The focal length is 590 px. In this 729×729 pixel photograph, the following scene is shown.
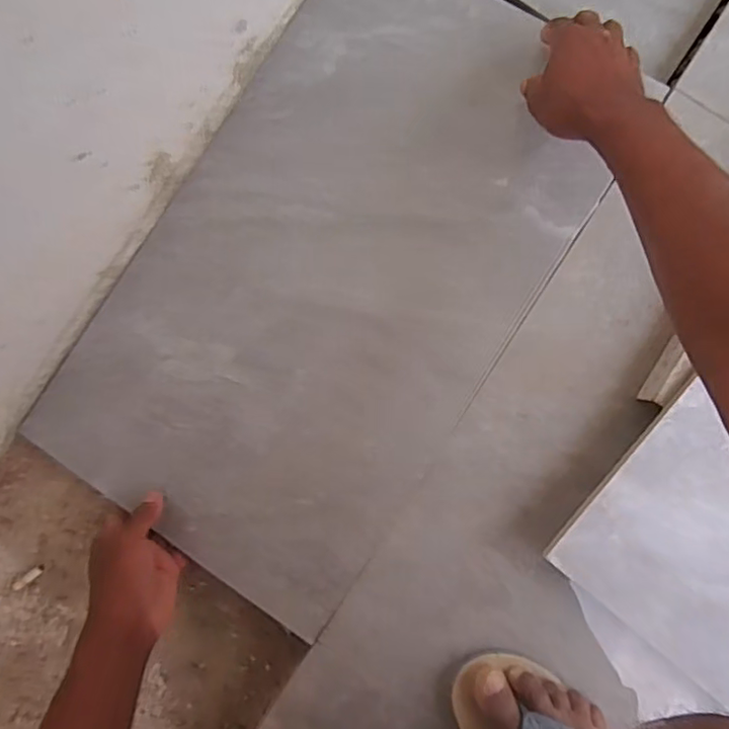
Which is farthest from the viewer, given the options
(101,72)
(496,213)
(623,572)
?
(496,213)

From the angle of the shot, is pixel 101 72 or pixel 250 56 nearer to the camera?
pixel 101 72

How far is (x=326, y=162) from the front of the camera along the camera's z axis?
55.7cm

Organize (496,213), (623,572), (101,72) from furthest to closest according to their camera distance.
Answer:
1. (496,213)
2. (623,572)
3. (101,72)

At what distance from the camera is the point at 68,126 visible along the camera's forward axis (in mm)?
392

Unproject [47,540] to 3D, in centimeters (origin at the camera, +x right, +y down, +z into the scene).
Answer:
(-30.9, 17.1, 58.6)

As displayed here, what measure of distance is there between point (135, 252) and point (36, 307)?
4.67 inches

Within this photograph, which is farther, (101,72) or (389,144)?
(389,144)

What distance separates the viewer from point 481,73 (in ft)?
1.834

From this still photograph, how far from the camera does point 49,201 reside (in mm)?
420

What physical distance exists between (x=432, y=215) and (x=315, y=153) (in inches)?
5.02

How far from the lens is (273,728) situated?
0.537 meters

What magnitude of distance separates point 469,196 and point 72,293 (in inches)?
14.31

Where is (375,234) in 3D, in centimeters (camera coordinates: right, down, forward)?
(1.0, -11.9, 53.9)

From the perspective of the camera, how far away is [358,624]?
0.531 m

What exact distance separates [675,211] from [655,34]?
32.2cm

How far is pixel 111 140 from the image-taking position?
0.442 metres

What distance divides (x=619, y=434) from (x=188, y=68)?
0.478 metres

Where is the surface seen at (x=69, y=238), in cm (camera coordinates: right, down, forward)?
(-23.0, -9.9, 46.8)

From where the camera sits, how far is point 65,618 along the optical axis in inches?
23.26

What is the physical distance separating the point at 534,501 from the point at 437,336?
171 mm

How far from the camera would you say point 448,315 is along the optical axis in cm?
52.9
